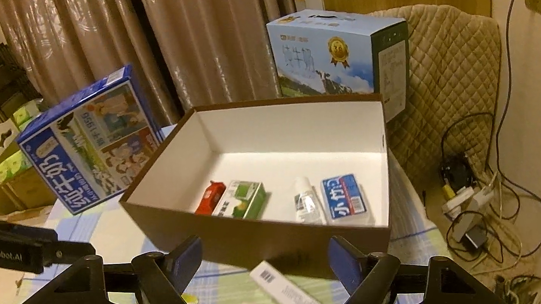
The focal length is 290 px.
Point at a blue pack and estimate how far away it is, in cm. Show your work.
Position in the image: (345, 193)
Edge pixels: (325, 201), (360, 192)
Size in pixels = √((360 - 325)² + (201 - 192)²) = 36 px
Physical size ≈ 5.0 cm
Depth = focal length · physical size / size in pixels = 290 · 5.0 / 36 = 40.3 cm
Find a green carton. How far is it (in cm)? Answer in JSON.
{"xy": [243, 200], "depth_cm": 42.6}
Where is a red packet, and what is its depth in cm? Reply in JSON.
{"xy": [211, 197], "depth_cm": 45.4}
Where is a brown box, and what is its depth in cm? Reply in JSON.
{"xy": [265, 240], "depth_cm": 30.0}
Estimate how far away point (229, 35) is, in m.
1.409
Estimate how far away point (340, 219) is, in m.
0.360
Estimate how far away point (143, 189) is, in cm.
39.8
